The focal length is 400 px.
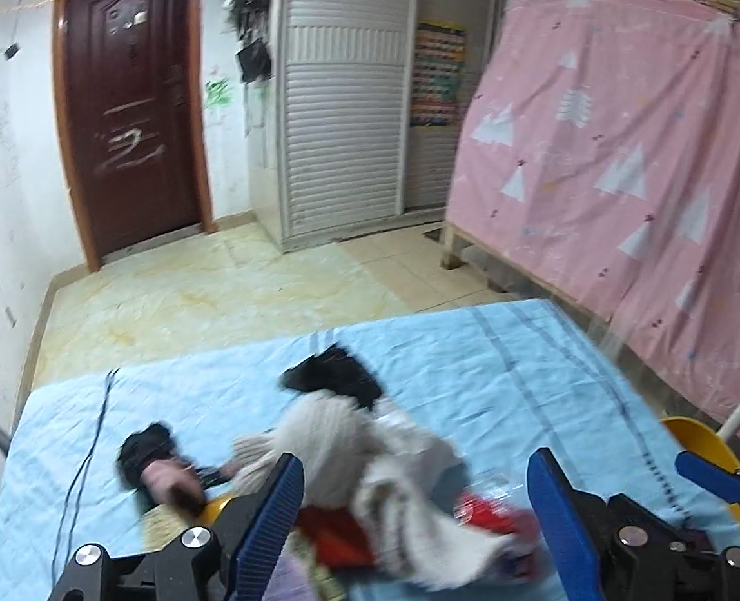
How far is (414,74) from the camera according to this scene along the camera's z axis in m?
1.989

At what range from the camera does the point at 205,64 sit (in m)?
1.879

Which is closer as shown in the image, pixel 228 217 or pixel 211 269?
pixel 211 269

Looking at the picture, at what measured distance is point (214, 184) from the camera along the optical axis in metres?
2.320

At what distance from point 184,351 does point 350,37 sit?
64.64 inches

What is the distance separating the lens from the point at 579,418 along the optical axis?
28.0cm

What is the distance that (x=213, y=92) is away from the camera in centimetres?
199.5

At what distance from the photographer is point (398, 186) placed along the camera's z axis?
2294mm

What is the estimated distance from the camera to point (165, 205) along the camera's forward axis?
224.8cm

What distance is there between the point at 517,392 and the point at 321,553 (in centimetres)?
20.6

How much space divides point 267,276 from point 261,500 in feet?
6.331

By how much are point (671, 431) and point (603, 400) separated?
0.810 ft

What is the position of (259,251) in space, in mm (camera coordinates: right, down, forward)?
(-624, -288, 2174)

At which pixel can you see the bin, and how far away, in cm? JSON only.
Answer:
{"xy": [701, 436], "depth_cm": 38.4}

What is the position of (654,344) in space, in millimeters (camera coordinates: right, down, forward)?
(936, 115, 1061)

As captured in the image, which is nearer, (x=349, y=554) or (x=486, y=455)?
(x=349, y=554)

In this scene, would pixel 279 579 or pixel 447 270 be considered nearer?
pixel 279 579

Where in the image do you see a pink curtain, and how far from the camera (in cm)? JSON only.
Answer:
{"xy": [701, 178], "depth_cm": 90.4}

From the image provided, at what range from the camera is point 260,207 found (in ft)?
7.601
